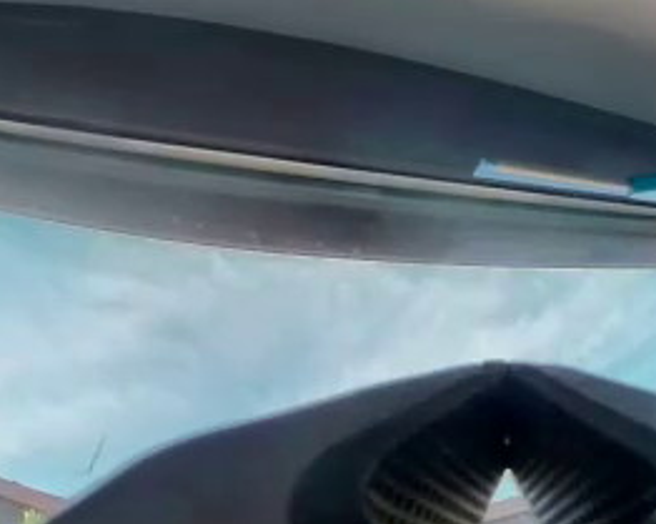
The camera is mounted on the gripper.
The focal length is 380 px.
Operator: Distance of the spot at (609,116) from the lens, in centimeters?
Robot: 24.7 centimeters.
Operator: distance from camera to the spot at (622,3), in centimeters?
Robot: 17.7 centimeters.
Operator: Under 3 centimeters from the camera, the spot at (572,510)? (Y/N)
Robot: N.
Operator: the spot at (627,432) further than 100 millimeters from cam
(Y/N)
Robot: N.
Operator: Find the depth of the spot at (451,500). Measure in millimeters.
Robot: 93 millimeters.
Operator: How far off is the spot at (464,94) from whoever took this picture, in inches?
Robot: 9.7 inches.
